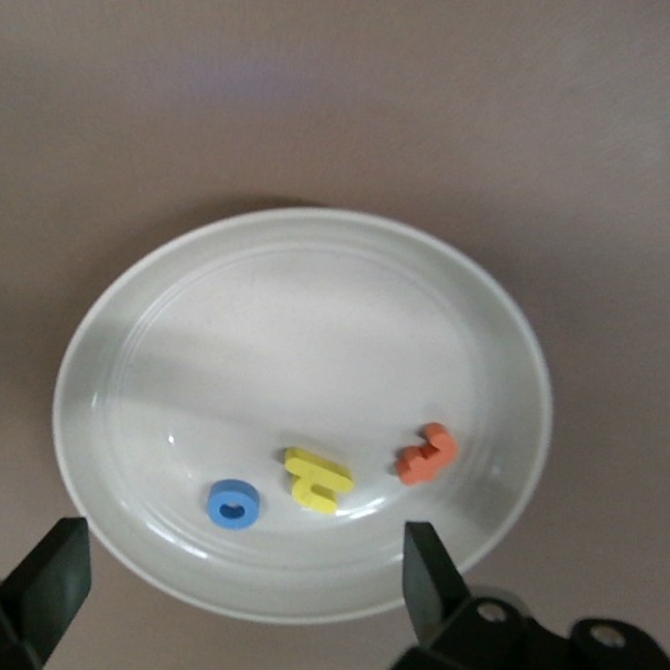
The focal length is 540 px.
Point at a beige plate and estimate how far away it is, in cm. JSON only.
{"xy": [298, 300], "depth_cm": 21.6}
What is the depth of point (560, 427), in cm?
24.6
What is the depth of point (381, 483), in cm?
25.4
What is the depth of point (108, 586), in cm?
28.4
